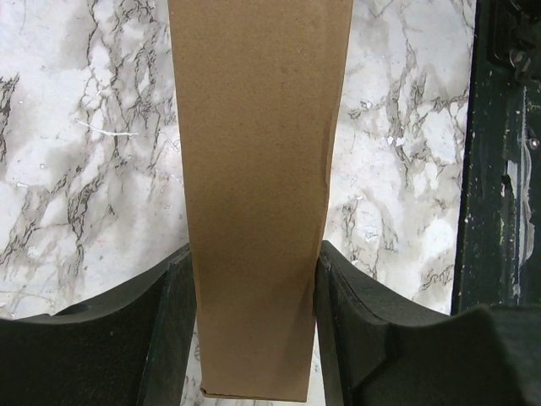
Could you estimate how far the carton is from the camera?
11.0 centimeters
